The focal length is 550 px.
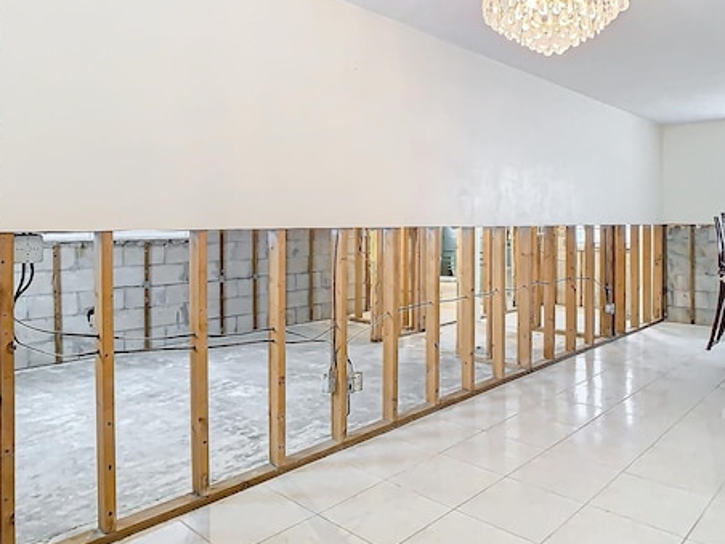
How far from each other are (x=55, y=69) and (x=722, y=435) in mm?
3914

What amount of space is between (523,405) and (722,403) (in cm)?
142

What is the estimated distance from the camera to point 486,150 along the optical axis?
4.08 m

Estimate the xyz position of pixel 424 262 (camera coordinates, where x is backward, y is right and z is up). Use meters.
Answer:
(-3.89, 0.45, 0.07)

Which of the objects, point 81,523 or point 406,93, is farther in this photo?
point 406,93

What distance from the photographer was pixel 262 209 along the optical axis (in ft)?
9.21

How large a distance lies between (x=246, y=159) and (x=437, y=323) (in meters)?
1.79

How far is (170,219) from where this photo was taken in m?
2.52

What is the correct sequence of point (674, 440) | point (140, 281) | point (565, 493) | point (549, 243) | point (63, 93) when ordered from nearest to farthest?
point (63, 93) < point (565, 493) < point (674, 440) < point (549, 243) < point (140, 281)

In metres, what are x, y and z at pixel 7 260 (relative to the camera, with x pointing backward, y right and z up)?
(-2.14, -1.29, 0.05)

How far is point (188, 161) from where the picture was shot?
2536mm

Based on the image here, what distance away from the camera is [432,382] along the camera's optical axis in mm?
3847

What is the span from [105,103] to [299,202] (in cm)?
101

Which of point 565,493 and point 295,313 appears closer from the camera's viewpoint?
point 565,493

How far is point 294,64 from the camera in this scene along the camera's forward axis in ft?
9.39

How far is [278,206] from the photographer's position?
2864mm

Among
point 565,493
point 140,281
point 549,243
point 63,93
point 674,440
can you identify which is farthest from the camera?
point 140,281

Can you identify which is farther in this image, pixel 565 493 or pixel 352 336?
pixel 352 336

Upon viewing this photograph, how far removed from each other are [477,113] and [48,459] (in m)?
3.51

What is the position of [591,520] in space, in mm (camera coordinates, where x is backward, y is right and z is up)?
(-2347, 990, -1070)

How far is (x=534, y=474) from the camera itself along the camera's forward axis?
9.20 ft

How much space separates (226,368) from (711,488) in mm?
4026

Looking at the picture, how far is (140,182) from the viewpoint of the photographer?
2.41 metres
